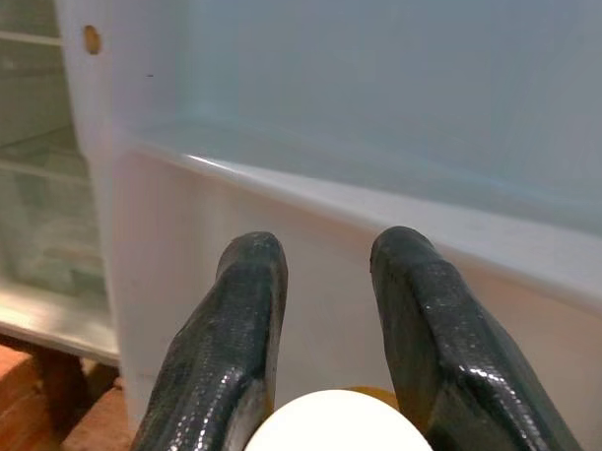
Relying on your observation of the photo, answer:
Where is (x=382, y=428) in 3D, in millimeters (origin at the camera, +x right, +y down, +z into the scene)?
(12, 29, 57)

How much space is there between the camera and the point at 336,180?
0.20m

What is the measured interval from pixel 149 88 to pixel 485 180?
21.2cm

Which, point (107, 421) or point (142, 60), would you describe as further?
point (107, 421)

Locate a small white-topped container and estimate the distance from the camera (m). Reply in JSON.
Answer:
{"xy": [332, 427], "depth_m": 0.057}

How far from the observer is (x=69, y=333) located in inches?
23.65

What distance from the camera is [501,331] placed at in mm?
60

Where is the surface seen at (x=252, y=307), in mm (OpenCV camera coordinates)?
(-8, 14, 65)

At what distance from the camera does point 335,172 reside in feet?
0.68

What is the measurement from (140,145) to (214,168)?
62mm

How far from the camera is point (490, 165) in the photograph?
0.19 meters

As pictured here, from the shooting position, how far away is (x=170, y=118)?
26.6cm

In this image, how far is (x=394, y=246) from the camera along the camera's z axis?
0.09 m

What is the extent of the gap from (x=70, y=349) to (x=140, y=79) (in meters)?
0.50

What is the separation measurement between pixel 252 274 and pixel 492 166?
0.16 metres

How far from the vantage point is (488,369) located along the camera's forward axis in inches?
2.23

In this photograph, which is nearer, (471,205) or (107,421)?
(471,205)

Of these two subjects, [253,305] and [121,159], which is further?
[121,159]
